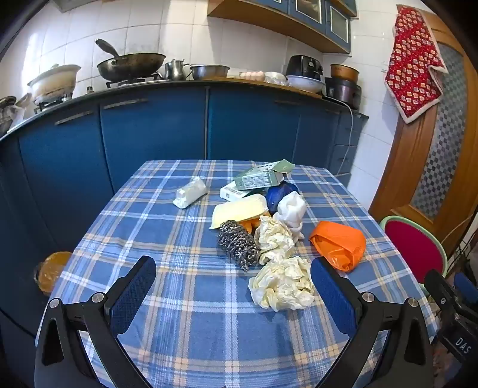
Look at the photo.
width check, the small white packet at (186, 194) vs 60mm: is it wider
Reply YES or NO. NO
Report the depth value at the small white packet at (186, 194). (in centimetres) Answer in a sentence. The estimated depth of the small white packet at (186, 194) from the camera is 32cm.
